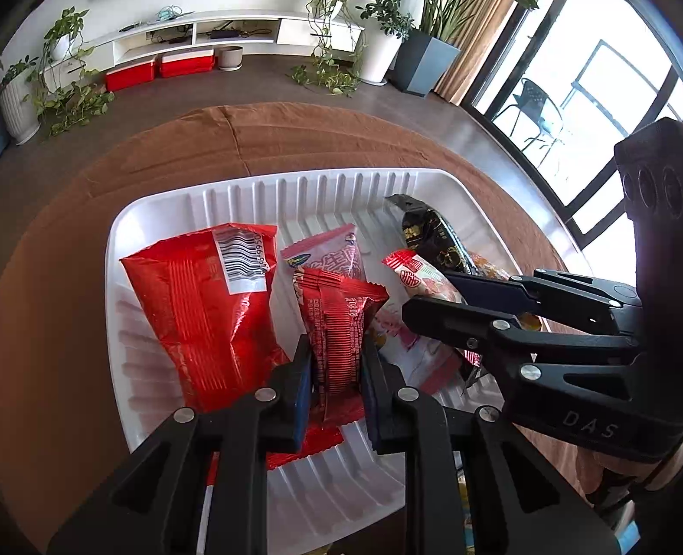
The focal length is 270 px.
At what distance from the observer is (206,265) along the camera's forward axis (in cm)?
9.8

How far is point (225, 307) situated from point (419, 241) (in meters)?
0.13

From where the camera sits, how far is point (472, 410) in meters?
0.14

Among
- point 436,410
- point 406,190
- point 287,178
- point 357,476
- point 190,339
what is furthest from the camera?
point 406,190

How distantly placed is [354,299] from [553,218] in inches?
88.97

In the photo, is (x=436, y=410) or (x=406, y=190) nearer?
(x=436, y=410)

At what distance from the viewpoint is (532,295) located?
0.408 ft

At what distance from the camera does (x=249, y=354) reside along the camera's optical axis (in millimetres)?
97

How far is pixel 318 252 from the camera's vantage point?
0.15 meters

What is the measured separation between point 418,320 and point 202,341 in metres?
0.09

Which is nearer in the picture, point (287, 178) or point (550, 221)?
point (287, 178)

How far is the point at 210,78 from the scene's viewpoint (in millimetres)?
1104

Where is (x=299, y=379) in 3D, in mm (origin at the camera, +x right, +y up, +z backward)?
(-14, -34, -84)

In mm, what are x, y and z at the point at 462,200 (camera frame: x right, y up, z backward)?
(107, 68, -213)

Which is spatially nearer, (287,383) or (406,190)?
(287,383)

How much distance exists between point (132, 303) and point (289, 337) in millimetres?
86

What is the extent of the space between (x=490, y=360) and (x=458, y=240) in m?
0.10

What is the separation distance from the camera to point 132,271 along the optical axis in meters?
0.09

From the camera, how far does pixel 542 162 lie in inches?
65.81

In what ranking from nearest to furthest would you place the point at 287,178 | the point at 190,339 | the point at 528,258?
the point at 190,339 < the point at 287,178 < the point at 528,258

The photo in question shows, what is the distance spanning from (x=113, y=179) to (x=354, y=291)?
0.698 feet

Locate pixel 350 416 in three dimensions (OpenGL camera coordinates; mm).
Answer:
(4, -60, -105)

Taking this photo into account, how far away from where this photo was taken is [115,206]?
141 millimetres
